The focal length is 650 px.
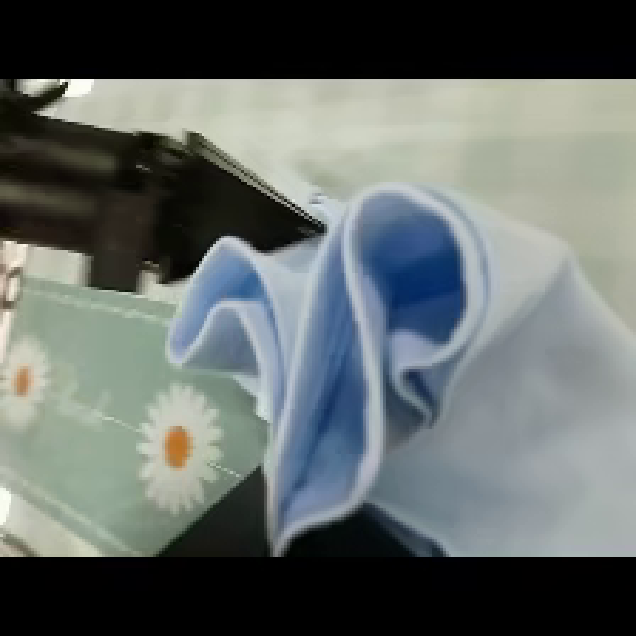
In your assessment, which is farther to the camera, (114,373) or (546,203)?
(114,373)

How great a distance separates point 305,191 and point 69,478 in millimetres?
417

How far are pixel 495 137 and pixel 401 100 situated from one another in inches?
3.56

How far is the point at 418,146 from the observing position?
0.491 metres

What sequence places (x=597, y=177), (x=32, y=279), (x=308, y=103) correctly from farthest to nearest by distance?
1. (x=32, y=279)
2. (x=308, y=103)
3. (x=597, y=177)

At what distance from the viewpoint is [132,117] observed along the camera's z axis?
75.0cm

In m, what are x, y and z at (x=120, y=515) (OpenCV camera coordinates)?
(-0.158, 0.165, 0.661)

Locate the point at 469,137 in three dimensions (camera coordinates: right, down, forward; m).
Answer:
(0.138, -0.154, 0.465)

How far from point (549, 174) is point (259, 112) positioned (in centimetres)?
29.2

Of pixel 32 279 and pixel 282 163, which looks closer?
pixel 282 163

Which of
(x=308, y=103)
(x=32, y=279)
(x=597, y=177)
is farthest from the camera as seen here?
(x=32, y=279)

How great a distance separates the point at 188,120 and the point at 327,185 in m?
0.218

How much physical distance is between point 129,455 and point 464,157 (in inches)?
16.79

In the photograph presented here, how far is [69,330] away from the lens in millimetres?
778

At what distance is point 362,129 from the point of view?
1.734 feet

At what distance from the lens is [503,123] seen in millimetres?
450

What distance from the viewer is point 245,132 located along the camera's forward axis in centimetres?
62.0

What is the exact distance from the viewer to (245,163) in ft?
2.007

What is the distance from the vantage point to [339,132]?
54.4 cm

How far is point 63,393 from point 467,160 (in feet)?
1.712

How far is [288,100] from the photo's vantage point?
589mm

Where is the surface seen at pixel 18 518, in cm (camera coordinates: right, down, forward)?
(-30.9, 19.8, 78.3)
